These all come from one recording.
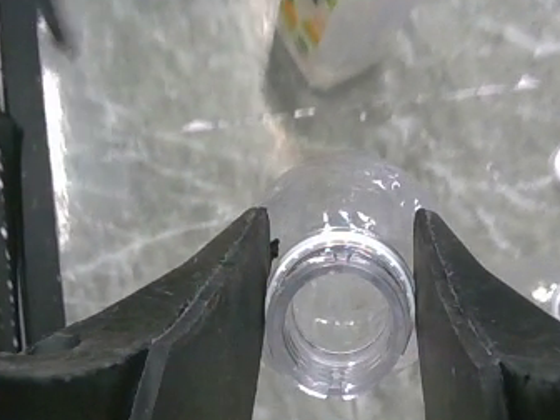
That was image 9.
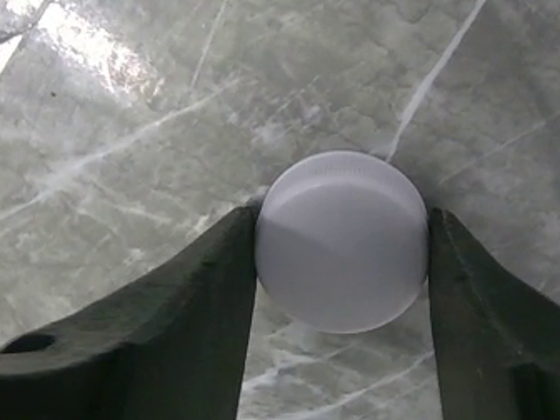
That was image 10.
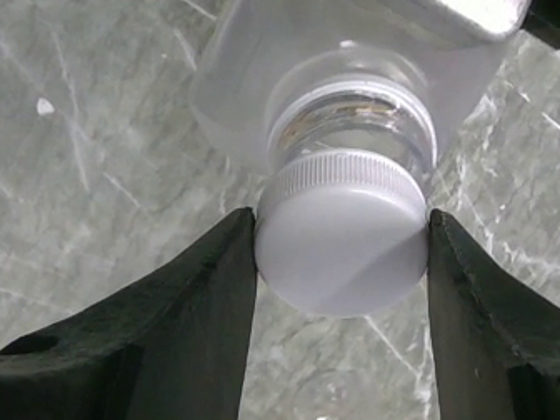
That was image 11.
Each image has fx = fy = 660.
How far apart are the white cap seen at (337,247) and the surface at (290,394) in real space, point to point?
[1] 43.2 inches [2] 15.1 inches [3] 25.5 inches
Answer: 2
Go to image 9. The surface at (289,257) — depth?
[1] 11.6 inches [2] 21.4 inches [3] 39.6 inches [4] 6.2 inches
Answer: 4
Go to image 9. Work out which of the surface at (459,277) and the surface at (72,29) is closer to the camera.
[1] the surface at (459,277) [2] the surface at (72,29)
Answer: 1
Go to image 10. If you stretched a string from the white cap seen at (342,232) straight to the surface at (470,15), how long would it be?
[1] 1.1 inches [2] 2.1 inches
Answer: 2
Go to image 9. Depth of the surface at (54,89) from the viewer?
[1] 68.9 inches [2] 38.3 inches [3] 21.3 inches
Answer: 3
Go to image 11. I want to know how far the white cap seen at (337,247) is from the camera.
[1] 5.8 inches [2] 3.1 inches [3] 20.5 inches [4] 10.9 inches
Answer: 1
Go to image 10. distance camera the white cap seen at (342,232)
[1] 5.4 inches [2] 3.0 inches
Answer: 1
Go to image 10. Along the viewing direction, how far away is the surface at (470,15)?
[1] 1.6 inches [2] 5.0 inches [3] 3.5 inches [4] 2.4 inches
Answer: 2
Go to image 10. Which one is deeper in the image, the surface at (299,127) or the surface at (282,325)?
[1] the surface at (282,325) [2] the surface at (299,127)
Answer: 1
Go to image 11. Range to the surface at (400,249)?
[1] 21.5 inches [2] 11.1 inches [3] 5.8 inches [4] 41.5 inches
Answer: 3
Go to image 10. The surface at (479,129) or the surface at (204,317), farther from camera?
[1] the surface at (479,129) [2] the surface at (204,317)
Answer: 1
